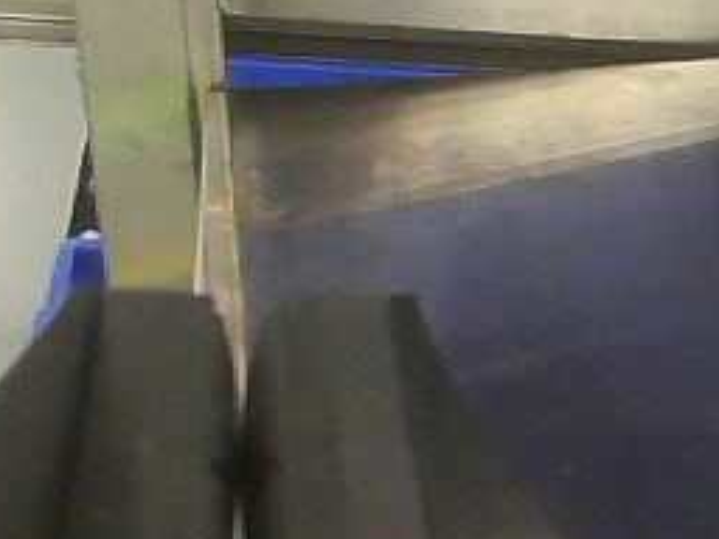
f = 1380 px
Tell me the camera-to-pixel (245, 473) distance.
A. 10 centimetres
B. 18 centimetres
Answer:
A
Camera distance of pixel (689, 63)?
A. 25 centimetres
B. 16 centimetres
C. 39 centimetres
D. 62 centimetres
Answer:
D
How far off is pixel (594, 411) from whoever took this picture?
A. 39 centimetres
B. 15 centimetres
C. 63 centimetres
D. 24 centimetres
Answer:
A
